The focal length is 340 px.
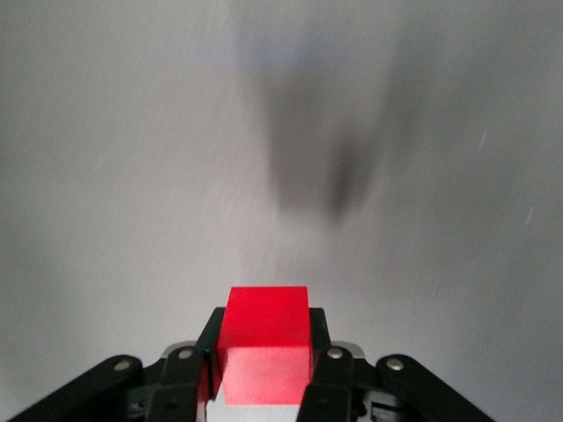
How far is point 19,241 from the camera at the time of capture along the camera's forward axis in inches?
9.08

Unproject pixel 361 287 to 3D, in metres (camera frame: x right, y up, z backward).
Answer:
(0.051, -0.049, -0.223)

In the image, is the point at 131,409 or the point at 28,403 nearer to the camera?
the point at 131,409

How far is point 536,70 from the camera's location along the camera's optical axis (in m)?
0.15

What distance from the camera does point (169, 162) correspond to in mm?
194

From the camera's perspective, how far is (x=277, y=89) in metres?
0.17

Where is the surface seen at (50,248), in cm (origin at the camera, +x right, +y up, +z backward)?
(-16.0, -2.5, -23.1)

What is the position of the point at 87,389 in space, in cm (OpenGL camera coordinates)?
(-5.7, -5.2, -9.8)

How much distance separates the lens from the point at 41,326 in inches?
10.76

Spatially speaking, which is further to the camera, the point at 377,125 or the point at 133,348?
the point at 133,348

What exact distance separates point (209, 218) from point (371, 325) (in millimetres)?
134

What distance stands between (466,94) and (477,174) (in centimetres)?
4.3

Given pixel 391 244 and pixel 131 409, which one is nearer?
pixel 131 409

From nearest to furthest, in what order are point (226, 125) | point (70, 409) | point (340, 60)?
point (70, 409)
point (340, 60)
point (226, 125)

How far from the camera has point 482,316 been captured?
221 millimetres

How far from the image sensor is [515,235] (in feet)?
0.63

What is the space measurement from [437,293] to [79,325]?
26.8cm

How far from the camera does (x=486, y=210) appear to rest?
187 millimetres

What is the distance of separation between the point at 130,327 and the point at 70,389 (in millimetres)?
178

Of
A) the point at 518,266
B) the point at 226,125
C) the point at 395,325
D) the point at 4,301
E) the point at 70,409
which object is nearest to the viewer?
the point at 70,409

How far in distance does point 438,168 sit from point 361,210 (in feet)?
0.15

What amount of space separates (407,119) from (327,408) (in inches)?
5.39

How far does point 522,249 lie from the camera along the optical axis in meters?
0.20
